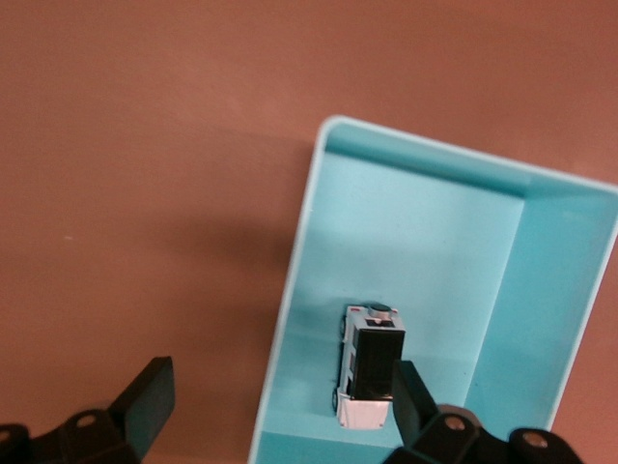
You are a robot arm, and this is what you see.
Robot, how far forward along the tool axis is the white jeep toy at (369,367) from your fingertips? 159 millimeters
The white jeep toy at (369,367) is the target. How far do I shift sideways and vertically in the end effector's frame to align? right 64 millimeters / down 78 millimeters
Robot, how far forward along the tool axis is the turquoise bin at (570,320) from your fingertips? 145 millimeters
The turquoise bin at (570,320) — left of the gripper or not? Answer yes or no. no
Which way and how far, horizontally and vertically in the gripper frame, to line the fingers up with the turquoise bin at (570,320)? right 231 millimeters / down 31 millimeters
